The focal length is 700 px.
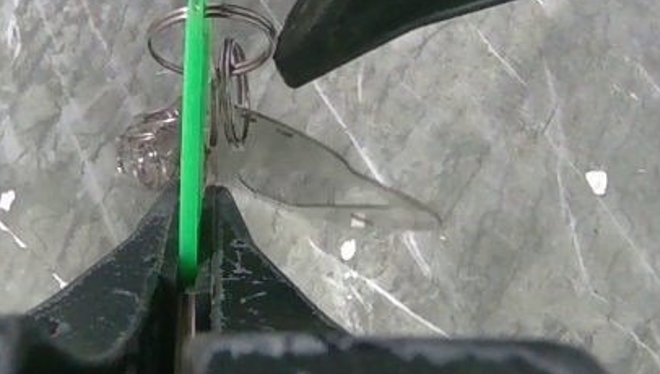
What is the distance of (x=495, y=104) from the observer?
310 mm

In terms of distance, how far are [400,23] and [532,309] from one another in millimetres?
180

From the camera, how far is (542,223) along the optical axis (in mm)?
299

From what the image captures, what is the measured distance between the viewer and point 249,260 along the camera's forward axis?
100mm

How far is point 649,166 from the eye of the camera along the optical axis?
1.016 feet

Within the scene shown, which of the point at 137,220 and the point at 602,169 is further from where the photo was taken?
the point at 602,169

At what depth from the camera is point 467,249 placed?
0.29 metres

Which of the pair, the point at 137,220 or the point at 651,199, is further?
the point at 651,199

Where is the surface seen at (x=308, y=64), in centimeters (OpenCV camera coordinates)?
(-0.4, -2.4, 13.6)

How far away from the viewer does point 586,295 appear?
293mm

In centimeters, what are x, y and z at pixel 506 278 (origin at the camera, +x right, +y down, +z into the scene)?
(6.8, 3.5, 29.2)

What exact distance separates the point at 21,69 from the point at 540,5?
0.23 meters

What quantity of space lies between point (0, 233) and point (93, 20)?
103 mm

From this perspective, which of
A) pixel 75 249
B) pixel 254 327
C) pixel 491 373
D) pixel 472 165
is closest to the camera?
pixel 491 373

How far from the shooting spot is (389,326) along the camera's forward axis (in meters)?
0.28

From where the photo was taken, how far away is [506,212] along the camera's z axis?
0.30 meters

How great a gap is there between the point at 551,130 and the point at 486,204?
0.04 m

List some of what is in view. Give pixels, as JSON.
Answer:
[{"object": "keyring", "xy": [243, 17]}]
